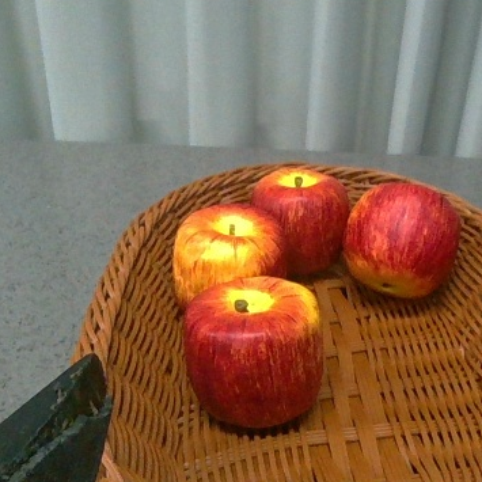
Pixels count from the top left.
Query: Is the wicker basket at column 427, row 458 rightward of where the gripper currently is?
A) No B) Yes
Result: B
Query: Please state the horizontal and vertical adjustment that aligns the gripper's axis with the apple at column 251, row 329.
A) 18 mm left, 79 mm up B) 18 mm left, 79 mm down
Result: B
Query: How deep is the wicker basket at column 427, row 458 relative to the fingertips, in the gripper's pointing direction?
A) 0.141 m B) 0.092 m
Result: B
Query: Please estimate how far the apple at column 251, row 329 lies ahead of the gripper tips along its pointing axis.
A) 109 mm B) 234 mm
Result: A
